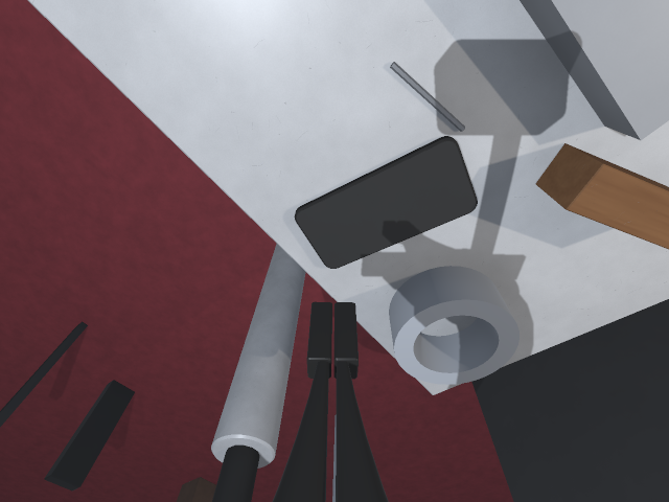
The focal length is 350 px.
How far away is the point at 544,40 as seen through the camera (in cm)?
22.7

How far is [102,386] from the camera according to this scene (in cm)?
188.7

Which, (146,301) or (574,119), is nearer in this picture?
(574,119)

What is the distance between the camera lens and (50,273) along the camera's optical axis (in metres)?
1.470

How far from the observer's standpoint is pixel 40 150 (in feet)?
3.867

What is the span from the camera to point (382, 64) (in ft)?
0.780

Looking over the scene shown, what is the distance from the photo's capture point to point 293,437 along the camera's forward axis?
6.921 feet

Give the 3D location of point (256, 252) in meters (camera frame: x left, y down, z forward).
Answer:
(0.309, 0.006, 1.380)

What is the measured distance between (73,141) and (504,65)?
54.02 inches

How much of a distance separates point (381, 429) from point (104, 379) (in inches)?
61.18

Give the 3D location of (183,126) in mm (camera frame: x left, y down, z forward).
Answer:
(115, -95, 264)

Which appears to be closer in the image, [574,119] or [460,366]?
[574,119]

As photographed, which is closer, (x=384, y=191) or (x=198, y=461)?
(x=384, y=191)

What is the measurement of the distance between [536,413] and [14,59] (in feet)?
5.231

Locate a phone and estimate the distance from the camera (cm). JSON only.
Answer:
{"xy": [389, 204], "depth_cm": 28.5}

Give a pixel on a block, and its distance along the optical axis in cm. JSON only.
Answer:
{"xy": [613, 56], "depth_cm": 19.9}

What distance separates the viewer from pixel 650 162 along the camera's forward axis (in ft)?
0.881

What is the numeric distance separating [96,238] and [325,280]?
138.6cm

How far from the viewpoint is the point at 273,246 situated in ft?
4.468
